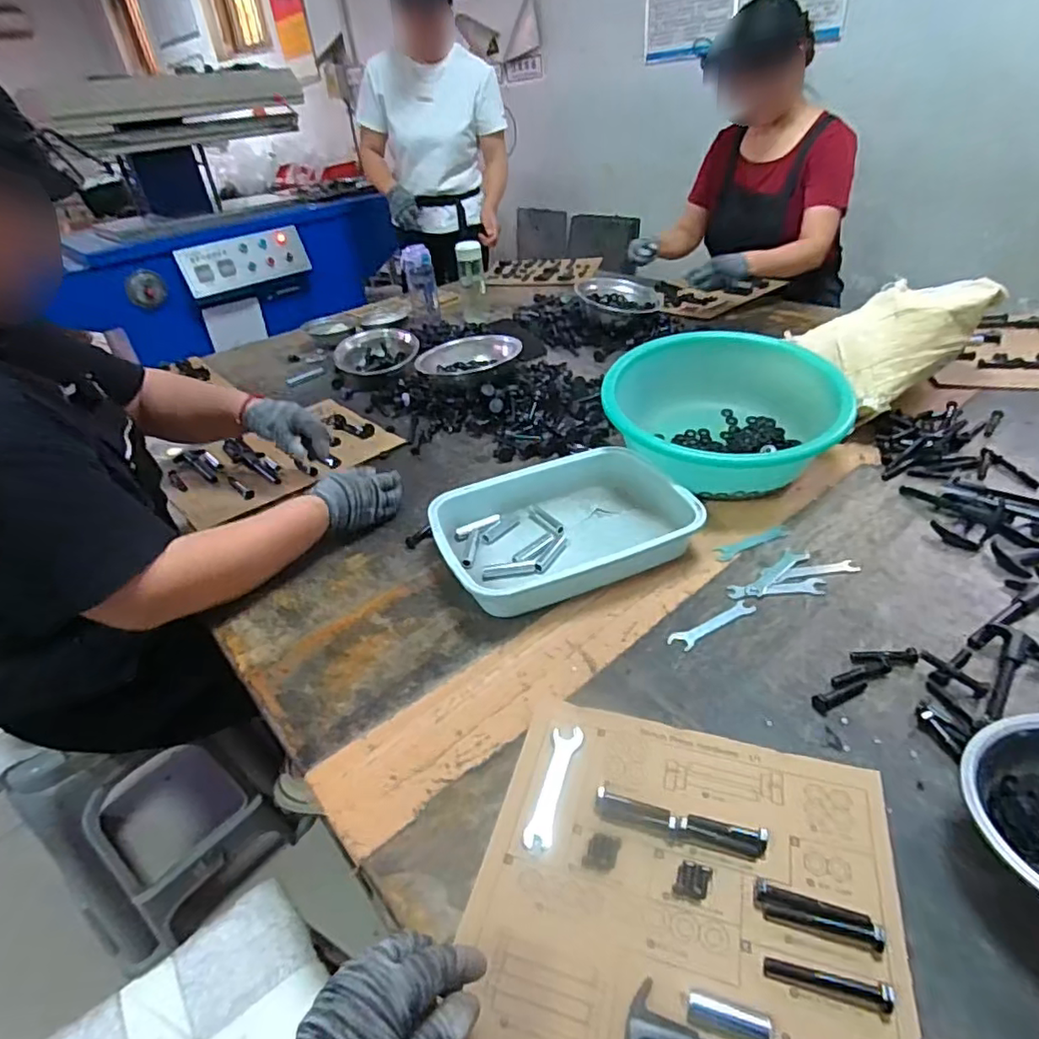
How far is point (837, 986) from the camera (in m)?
0.392
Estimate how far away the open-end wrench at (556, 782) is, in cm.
52.9
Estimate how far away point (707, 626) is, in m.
0.671
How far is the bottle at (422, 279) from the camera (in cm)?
160.3
